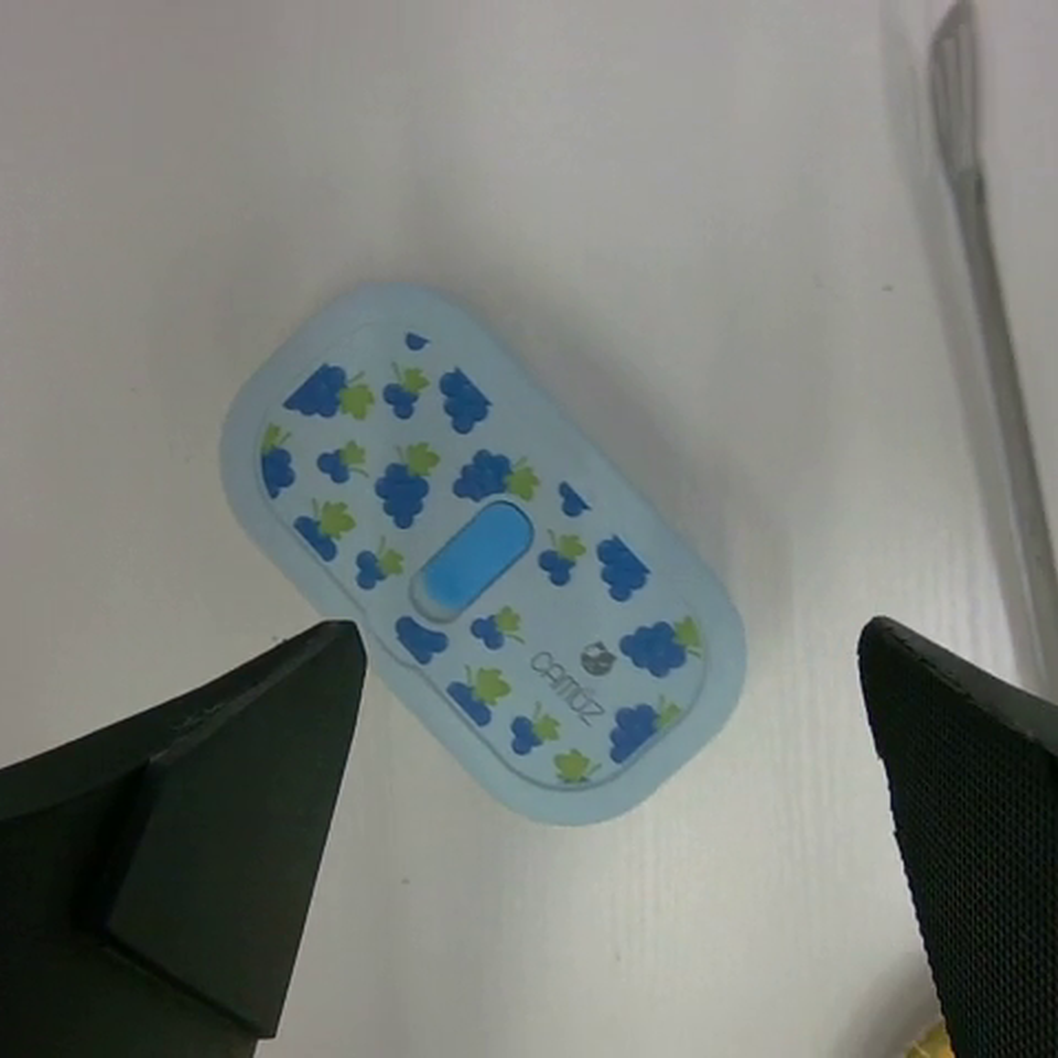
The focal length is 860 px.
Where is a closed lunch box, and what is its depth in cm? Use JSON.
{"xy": [481, 578], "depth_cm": 27.9}
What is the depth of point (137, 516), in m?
0.333
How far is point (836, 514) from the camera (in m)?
0.318
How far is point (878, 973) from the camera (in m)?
0.324
